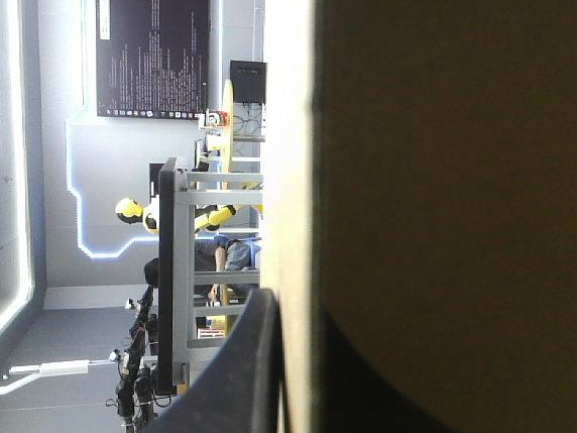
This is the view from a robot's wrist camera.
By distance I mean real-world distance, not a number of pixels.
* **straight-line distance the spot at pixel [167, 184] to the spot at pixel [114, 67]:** 3.92 m
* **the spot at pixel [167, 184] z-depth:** 1.60 m
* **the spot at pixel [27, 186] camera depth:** 4.73 m
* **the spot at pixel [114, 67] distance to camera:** 4.98 m
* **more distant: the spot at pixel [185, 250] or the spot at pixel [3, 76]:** The spot at pixel [3, 76]
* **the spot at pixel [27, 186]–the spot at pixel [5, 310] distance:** 1.15 m
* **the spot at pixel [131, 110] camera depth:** 5.08 m
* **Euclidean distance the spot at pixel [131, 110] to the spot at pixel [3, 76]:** 1.16 m
